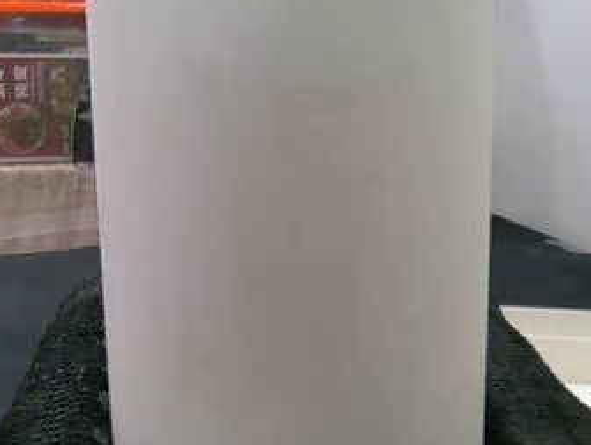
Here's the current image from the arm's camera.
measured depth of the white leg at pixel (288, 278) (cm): 5.4
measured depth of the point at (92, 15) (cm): 6.3
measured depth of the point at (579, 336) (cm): 50.7
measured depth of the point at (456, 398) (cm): 5.9
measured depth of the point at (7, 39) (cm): 109.9
